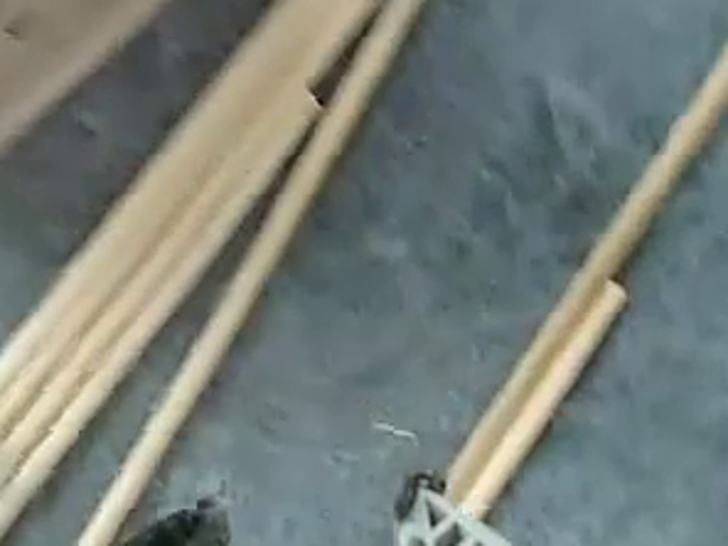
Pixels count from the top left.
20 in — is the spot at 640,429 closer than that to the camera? Yep.
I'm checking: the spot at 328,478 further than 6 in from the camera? Yep.
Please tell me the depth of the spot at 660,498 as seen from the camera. From the lens, the spot at 660,498 is about 9.1 in away.
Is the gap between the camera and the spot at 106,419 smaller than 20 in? Yep.
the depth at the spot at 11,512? The photo places the spot at 11,512 at a depth of 9.8 in.
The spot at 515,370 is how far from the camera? Seen from the camera, the spot at 515,370 lies at a depth of 9.3 in.
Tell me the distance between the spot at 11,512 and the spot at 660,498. The spot at 11,512 and the spot at 660,498 sit about 5.6 in from each other.
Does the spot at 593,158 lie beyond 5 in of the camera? Yep.
